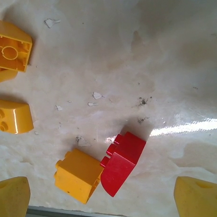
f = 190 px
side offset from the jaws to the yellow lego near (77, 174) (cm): left: 2.2
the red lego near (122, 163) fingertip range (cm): 5.1
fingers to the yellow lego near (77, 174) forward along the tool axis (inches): 2.5
